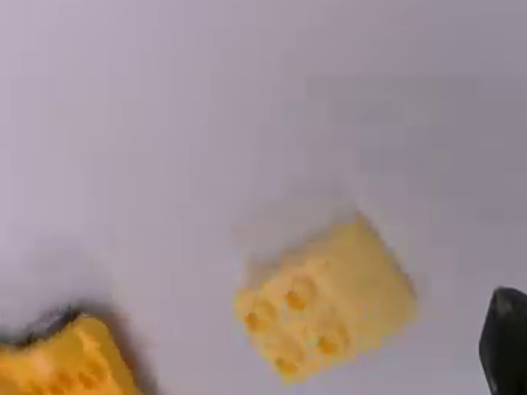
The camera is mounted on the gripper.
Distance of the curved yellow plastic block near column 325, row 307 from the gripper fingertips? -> Looks like 10 cm.
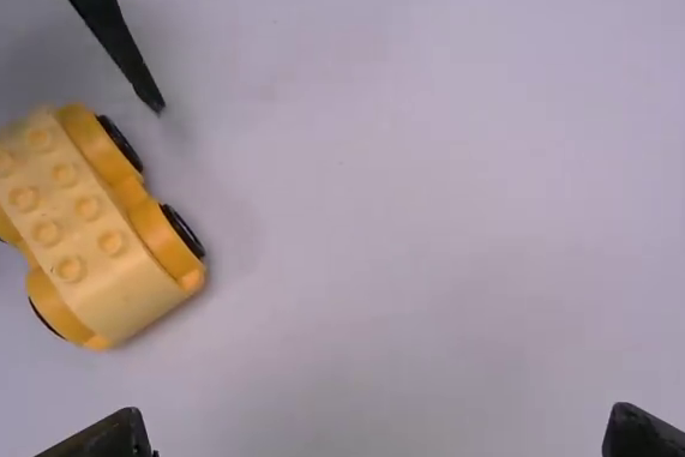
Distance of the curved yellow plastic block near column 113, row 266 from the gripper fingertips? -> Looks like 12 cm.
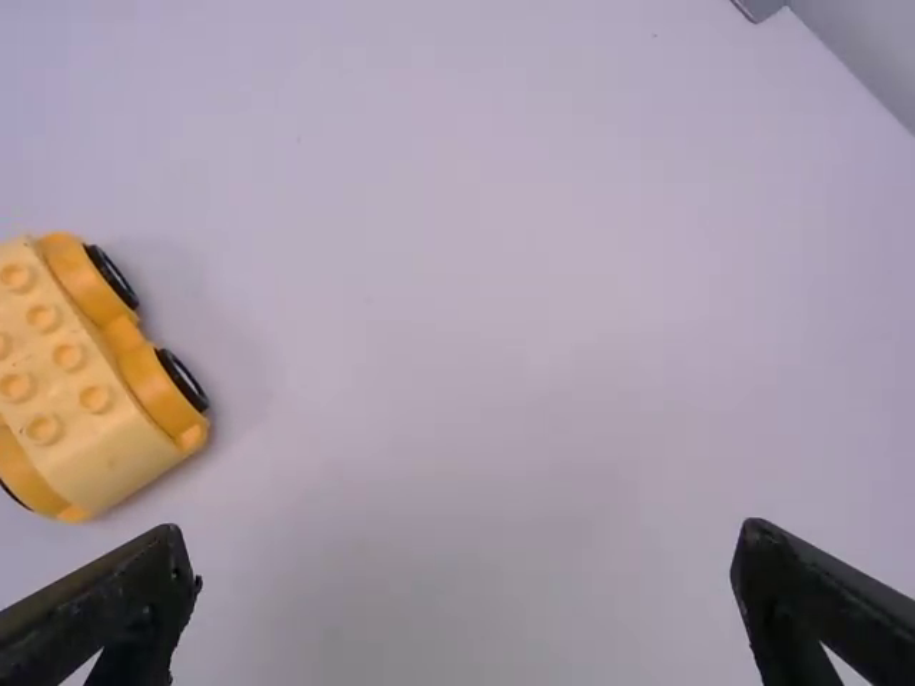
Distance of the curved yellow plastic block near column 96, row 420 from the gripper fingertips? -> Looks like 14 cm.
